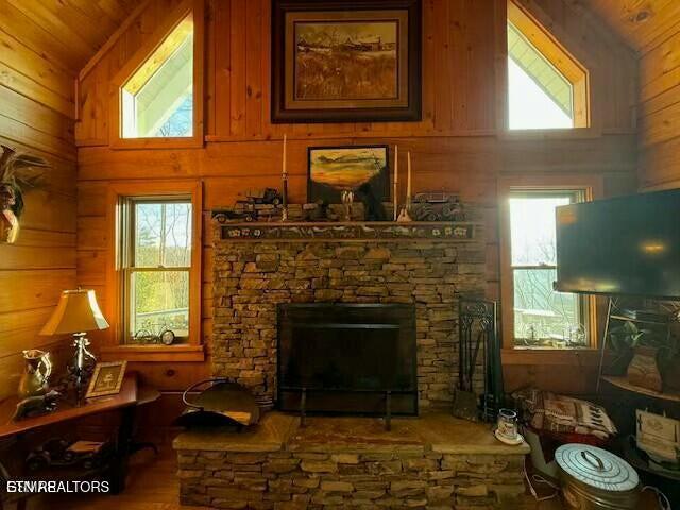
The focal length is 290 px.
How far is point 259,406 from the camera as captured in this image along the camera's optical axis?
2.15 m

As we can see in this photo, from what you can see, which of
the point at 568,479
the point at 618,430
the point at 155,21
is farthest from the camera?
the point at 155,21

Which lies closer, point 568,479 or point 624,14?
point 568,479

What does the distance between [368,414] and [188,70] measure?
3229 millimetres

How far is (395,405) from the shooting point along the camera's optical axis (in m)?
2.12

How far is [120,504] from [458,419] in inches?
88.7

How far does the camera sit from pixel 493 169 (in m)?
2.36

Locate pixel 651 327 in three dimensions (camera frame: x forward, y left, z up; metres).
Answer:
(1.98, -2.12, -0.49)

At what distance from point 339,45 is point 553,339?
2.97 m

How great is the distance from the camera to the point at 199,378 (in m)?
2.38

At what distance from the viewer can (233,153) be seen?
7.97 feet

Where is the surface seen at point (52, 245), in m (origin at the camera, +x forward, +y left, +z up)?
(2.27, 2.24, 0.07)

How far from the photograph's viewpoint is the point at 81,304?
2.06 meters

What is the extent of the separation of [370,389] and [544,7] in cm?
335

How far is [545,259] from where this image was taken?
2379 mm

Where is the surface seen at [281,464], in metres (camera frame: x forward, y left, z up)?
(1.79, 0.36, -1.29)

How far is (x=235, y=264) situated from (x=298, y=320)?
654 millimetres

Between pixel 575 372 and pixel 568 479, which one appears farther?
pixel 575 372

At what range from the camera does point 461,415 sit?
2023mm

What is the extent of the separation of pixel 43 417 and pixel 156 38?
114 inches

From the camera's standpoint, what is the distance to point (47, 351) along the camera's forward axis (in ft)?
7.16

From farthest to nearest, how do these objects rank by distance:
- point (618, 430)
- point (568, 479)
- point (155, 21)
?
point (155, 21) > point (618, 430) > point (568, 479)

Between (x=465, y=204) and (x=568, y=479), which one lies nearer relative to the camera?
(x=568, y=479)
